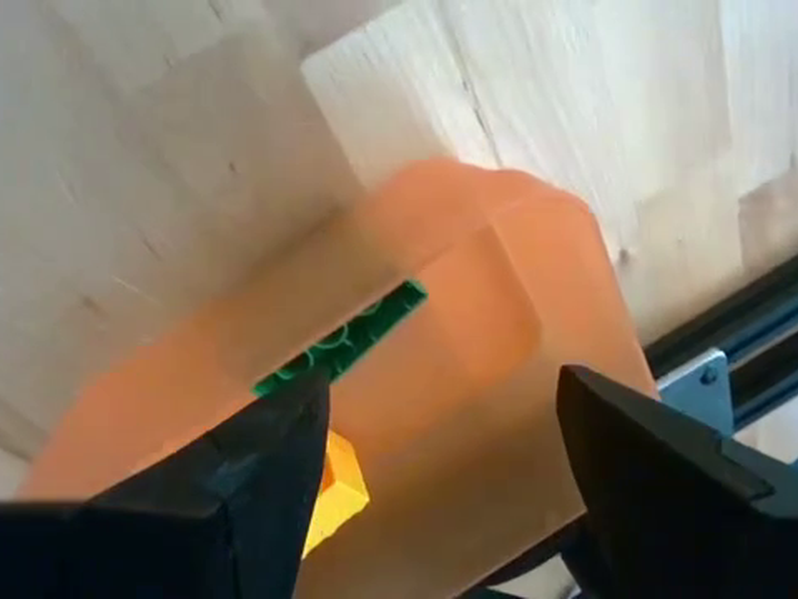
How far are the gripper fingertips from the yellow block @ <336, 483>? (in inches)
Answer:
Distance from the claw tips to the yellow block @ <336, 483> is estimated at 4.2 inches.
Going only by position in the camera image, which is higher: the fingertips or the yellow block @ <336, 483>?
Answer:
The fingertips are higher in the camera image.
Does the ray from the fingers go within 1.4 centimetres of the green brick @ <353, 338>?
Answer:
No.
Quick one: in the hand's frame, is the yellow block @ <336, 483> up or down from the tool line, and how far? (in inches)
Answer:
The gripper's vertical error to the yellow block @ <336, 483>, expressed in its own frame, is 3.0 inches down.
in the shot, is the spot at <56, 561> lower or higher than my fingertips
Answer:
In the shot, the spot at <56, 561> appears lower than the fingertips.
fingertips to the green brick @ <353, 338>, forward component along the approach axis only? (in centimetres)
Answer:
The axial distance from the jaws to the green brick @ <353, 338> is 5.6 centimetres.
